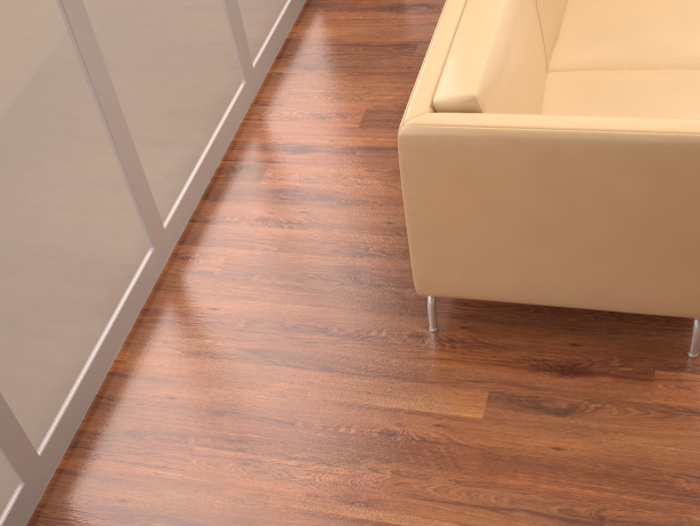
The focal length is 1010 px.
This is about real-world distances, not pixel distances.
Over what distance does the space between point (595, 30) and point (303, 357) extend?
1.53 m

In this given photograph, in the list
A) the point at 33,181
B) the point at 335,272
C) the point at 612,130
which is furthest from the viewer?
the point at 335,272

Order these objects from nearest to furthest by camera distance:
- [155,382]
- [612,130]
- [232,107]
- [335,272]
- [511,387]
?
[612,130]
[511,387]
[155,382]
[335,272]
[232,107]

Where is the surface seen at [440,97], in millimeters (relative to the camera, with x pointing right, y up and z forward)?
(239, 437, 2750)

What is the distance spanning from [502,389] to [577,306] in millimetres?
330

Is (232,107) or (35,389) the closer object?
(35,389)

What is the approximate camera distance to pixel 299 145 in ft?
13.4

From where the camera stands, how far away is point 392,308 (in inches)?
132

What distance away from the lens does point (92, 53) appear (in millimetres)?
3088

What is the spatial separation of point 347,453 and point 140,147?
1280 mm

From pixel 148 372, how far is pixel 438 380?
3.14 ft

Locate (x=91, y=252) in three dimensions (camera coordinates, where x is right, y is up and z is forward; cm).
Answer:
(-82, 3, 316)

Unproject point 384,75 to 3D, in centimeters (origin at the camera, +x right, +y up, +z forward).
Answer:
(14, 79, 436)

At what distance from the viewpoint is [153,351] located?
335cm

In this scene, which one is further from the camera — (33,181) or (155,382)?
(155,382)

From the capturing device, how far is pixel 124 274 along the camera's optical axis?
337 cm

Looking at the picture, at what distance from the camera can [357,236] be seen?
3636mm

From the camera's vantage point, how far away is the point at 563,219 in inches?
110

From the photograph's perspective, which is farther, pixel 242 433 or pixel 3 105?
pixel 242 433

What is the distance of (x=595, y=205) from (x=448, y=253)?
458mm

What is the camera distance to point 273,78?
4478 millimetres

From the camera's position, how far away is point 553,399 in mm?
2984

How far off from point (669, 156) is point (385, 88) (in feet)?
6.21
